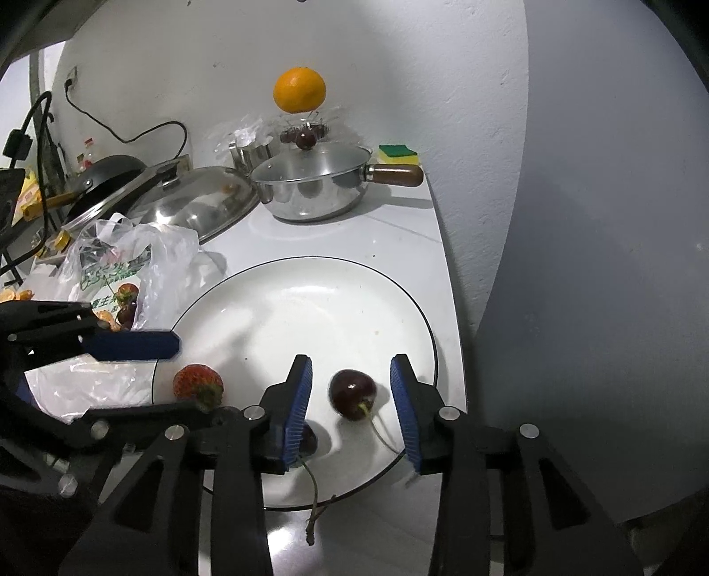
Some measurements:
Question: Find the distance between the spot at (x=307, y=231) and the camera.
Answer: Roughly 32.6 centimetres

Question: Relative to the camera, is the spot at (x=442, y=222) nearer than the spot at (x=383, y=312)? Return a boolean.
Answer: False

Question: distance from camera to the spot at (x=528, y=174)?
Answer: Roughly 31.5 centimetres

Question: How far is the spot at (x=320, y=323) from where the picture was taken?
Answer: Roughly 20.3 centimetres

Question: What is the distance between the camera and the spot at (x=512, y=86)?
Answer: Roughly 38.3 centimetres

